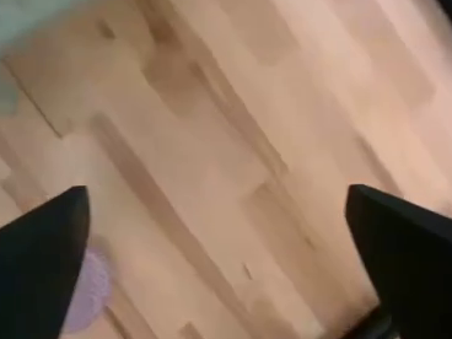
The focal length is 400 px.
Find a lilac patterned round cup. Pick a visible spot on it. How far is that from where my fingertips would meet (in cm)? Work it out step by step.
Where the fingertips would meet: pixel (228, 207), depth ~ 10.9 cm
Lilac patterned round cup: pixel (92, 286), depth ~ 28.4 cm
Ahead = object depth - fingertip depth = 28.4 - 10.9 = 17.5 cm
Right of the fingertips ~ -8.0 cm
Down from the fingertips ~ 8.6 cm
Distance = sqrt(ahead**2 + right**2 + down**2) = sqrt(17.5**2 + (-8.0)**2 + 8.6**2) = 21.1 cm
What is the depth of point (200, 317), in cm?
33.1
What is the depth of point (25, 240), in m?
0.07
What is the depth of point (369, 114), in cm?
36.5
